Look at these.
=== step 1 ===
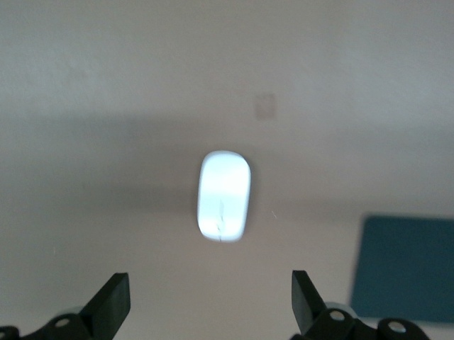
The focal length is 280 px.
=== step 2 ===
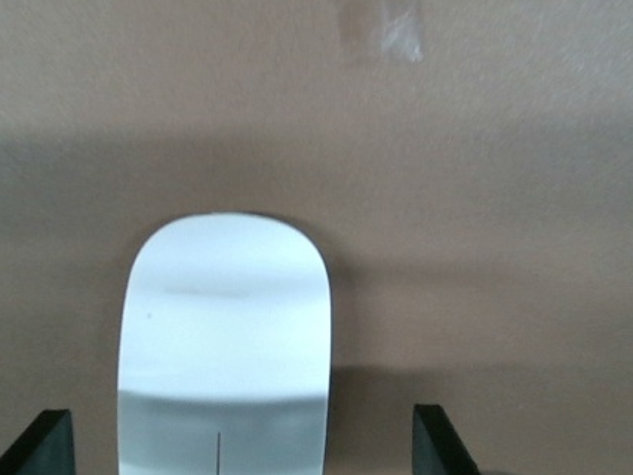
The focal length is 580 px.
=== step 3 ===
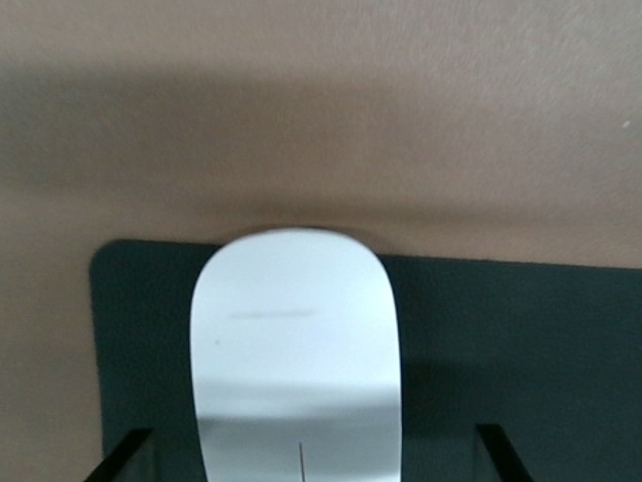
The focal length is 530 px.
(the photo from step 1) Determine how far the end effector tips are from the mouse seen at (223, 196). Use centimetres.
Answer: 18.3cm.
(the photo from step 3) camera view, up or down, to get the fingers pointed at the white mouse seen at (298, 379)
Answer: Up.
